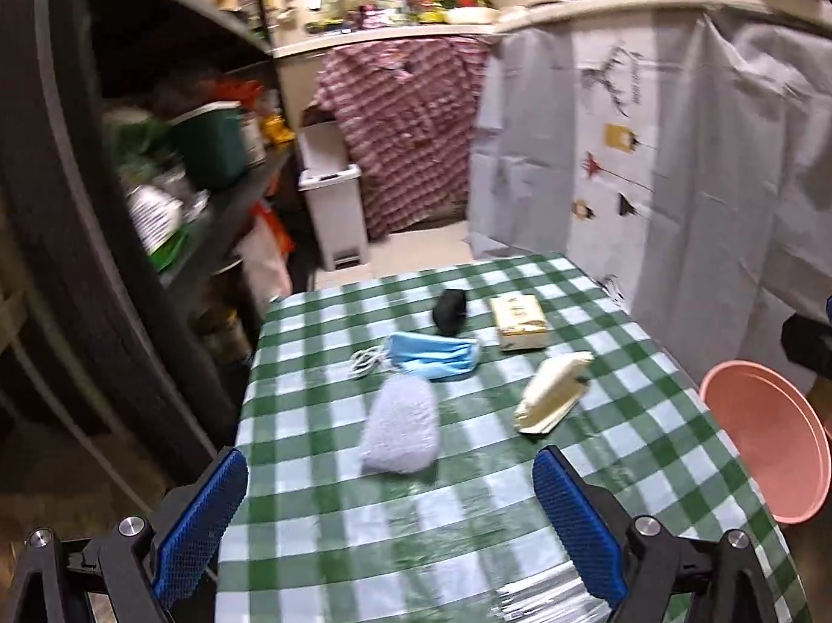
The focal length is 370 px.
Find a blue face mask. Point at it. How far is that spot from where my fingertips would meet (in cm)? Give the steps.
Where the fingertips would meet: pixel (391, 442), depth ≈ 13.1 cm
Blue face mask: pixel (434, 356), depth ≈ 36.8 cm
Ahead = object depth - fingertip depth = 36.8 - 13.1 = 23.7 cm
Right of the fingertips ≈ 4.2 cm
Down from the fingertips ≈ -2.4 cm
Total distance = sqrt(ahead^2 + right^2 + down^2) = sqrt(23.7^2 + 4.2^2 + (-2.4)^2) = 24.2 cm
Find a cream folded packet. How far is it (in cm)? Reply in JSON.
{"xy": [551, 396], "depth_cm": 30.1}
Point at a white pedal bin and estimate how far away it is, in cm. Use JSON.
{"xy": [331, 218], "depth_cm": 115.7}
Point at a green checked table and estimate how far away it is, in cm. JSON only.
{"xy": [452, 556], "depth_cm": 22.8}
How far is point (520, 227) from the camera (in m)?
1.088
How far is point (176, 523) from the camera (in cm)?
6.9
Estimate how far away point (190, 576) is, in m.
0.065
